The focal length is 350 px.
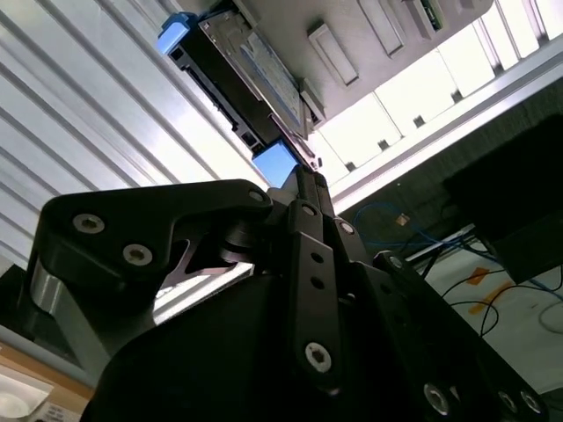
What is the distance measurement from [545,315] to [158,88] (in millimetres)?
1790

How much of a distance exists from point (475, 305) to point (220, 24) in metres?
1.61

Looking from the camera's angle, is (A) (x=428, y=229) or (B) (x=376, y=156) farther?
(A) (x=428, y=229)

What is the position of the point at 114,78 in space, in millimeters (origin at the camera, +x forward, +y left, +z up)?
(324, 156, 123)

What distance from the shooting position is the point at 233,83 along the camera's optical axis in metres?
0.17

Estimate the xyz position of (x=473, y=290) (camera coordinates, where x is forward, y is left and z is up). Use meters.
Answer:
(1.411, -0.788, -0.333)

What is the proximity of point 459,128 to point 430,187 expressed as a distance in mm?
1045

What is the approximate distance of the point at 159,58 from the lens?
1.031ft

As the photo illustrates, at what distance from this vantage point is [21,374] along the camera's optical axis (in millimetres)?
635

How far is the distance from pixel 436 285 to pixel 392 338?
58.18 inches

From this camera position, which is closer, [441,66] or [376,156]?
[441,66]

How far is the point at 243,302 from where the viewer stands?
0.254 feet

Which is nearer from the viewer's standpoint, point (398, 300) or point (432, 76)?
point (398, 300)

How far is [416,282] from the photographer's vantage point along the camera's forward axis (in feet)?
0.35

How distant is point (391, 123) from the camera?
0.34 metres

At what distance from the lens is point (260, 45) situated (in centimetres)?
25.9

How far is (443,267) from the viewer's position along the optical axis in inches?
52.97

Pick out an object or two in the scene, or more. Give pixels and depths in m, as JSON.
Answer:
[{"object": "disk", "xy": [242, 74], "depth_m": 0.174}]
